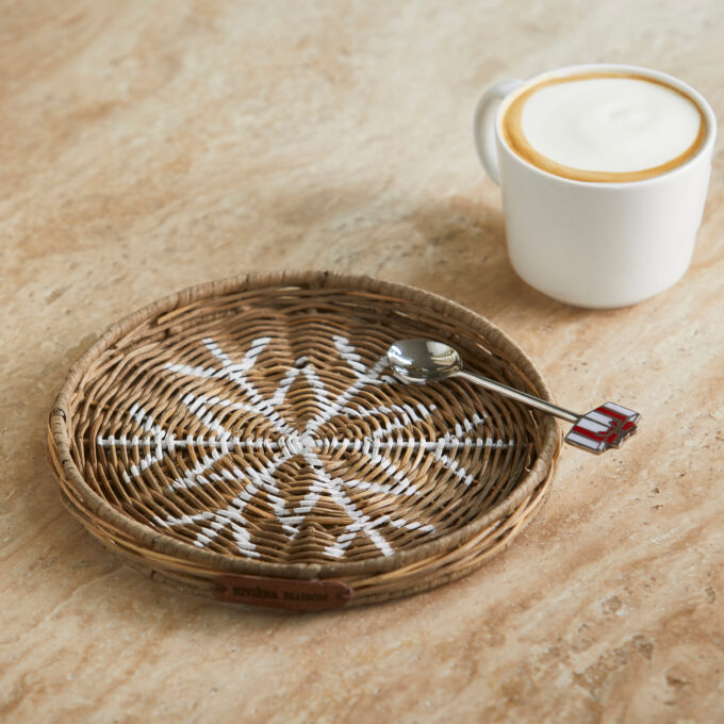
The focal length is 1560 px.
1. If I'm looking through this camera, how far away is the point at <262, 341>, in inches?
25.1 in
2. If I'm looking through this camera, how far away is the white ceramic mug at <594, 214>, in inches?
23.7 in
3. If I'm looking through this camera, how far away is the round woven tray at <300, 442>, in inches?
23.6 in
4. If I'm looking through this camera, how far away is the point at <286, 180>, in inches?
29.6 in
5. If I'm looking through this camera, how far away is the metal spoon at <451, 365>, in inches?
23.9 in
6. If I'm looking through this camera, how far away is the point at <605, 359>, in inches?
25.0 in
